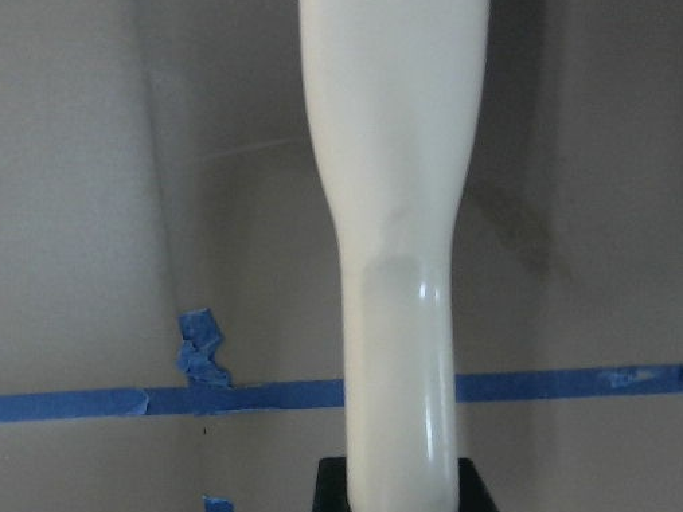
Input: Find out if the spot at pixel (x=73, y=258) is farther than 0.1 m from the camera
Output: yes
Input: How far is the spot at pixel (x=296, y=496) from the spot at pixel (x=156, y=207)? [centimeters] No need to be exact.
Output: 11 cm
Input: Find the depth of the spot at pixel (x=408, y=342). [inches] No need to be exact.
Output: 5 in
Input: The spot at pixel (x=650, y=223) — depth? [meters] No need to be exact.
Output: 0.19 m
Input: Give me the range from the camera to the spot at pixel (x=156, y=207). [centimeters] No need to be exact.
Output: 19 cm
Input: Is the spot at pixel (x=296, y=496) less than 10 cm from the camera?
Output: no
